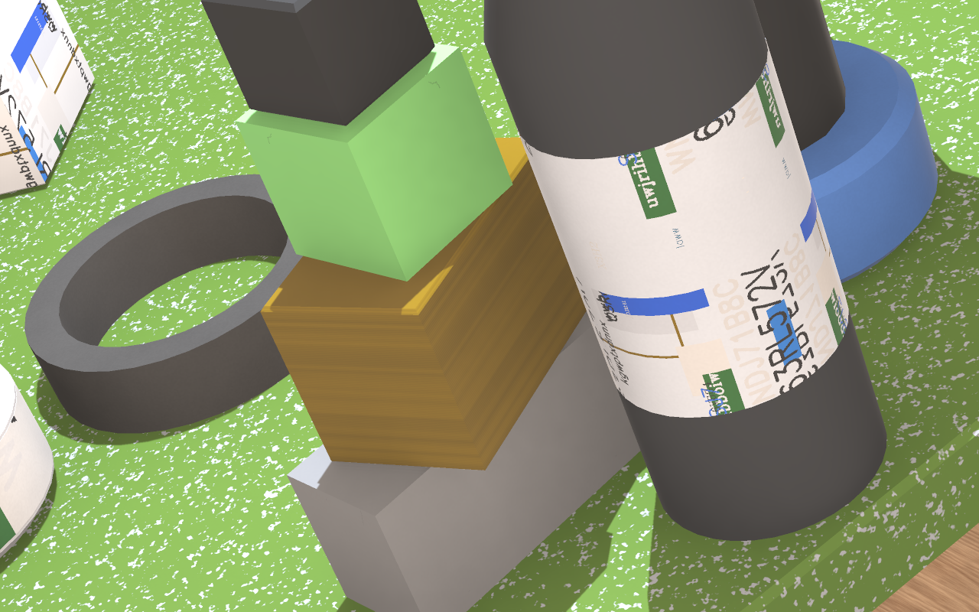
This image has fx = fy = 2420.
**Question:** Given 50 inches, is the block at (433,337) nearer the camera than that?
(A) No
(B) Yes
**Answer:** B

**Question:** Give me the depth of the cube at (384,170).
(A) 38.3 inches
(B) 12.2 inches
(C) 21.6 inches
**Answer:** C

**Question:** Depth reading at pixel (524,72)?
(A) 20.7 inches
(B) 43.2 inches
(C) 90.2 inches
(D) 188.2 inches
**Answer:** A

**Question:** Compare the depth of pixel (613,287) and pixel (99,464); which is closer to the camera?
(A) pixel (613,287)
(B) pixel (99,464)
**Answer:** A

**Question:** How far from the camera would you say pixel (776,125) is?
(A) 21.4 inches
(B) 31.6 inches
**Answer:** A

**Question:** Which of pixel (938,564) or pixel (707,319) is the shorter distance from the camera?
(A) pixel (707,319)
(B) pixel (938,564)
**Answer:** A

